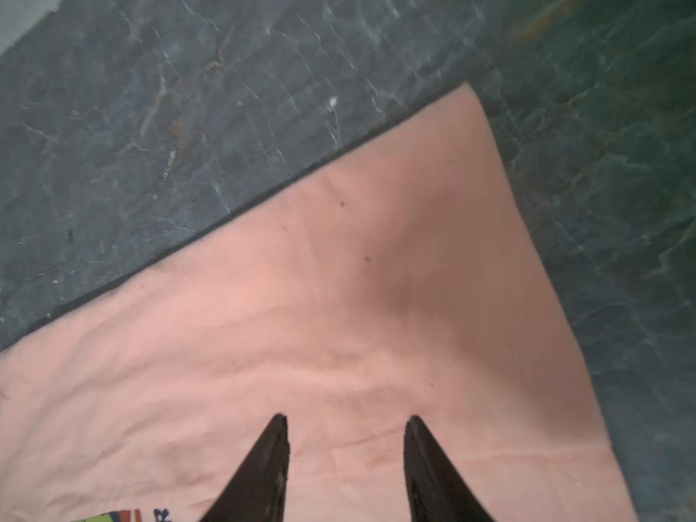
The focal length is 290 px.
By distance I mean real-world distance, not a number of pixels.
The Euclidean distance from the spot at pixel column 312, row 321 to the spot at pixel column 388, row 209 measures 63 mm.
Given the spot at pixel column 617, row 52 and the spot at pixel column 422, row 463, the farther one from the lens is the spot at pixel column 617, row 52.
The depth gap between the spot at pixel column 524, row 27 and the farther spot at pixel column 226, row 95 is 53 mm.
